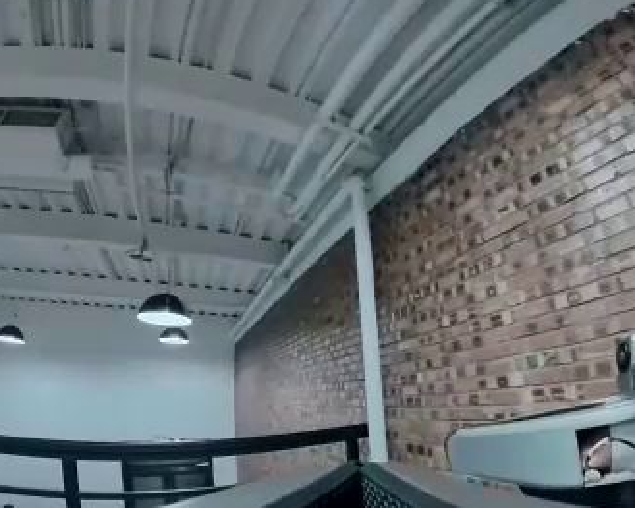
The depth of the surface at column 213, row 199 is 2856 millimetres.
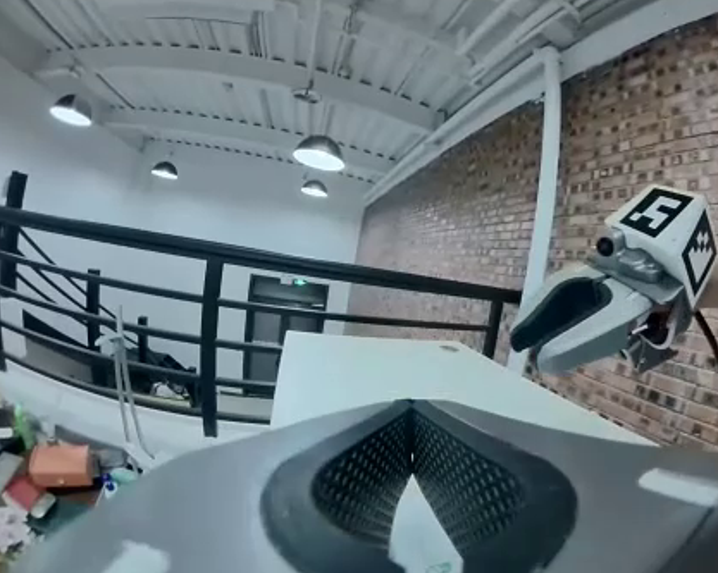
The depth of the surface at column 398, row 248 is 3684 millimetres.
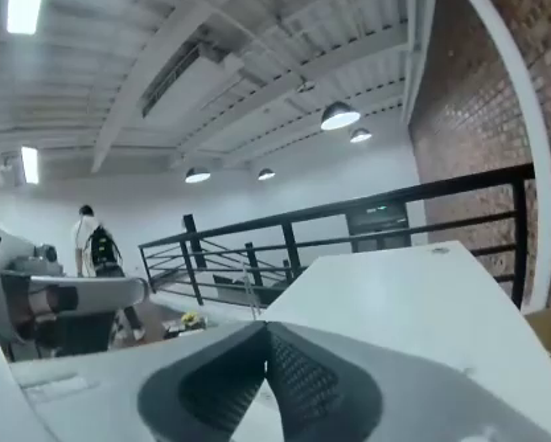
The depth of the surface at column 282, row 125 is 4992 millimetres.
